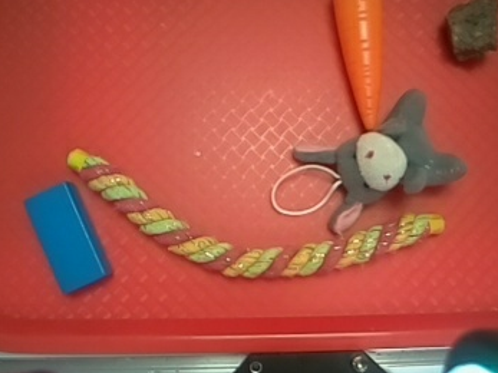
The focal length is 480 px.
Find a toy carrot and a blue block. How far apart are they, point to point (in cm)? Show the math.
Toy carrot: at (359, 27), depth ≈ 27.7 cm
Blue block: at (66, 238), depth ≈ 27.8 cm
Offset in the image plane ≈ 21.4 cm
Depth offset = 27.8 − 27.7 = 0.1 cm
Total distance = √(offset in the image plane² + depth offset²) = √(21.4² + 0.1²) = 21.4 cm
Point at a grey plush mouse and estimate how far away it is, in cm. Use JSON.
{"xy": [389, 159], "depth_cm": 25.4}
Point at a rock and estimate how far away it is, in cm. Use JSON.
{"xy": [474, 27], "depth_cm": 27.4}
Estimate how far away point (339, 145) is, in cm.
29.2
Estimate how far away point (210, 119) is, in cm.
29.2
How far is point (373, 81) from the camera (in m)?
0.28
